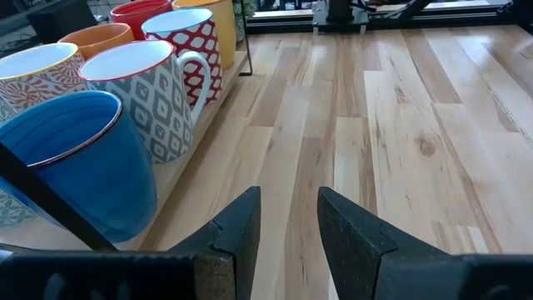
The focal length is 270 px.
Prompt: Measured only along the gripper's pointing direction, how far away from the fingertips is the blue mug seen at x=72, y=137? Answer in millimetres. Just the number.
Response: 116

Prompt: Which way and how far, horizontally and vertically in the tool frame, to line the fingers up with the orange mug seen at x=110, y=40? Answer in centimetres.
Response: left 19.7, up 7.2

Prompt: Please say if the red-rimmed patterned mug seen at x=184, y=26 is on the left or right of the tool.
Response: left

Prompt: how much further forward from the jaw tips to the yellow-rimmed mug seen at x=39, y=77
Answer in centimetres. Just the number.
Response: 15.7

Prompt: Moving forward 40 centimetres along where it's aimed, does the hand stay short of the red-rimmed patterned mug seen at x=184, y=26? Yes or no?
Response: no

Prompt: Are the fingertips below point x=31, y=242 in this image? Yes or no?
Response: no

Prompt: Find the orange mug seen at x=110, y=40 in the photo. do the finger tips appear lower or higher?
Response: lower

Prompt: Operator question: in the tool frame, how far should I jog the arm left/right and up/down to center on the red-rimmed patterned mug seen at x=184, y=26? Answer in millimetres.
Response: left 104, up 85

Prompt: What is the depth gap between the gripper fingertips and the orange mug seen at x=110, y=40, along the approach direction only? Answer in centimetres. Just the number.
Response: 24.4

